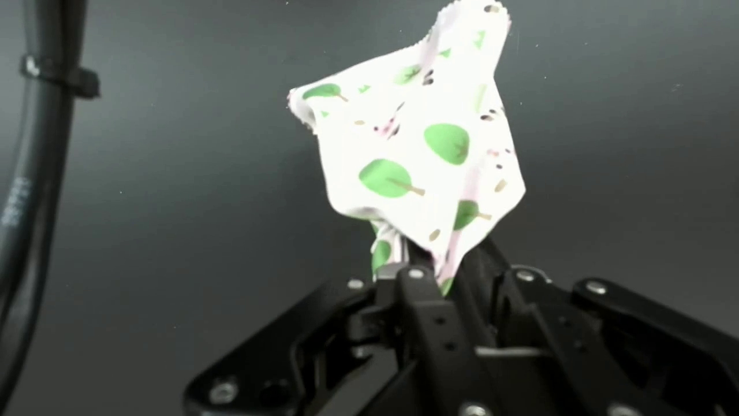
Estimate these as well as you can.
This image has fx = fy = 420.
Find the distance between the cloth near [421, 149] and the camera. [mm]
Depth: 151 mm.

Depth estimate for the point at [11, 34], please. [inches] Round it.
I'd say 15 in.

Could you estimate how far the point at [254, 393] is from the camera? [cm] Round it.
About 8 cm.

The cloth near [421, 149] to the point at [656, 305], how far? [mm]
Somewhere around 84 mm.

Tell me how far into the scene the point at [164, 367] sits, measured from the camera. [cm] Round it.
The point at [164, 367] sits about 44 cm away.

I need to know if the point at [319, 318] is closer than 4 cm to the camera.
no

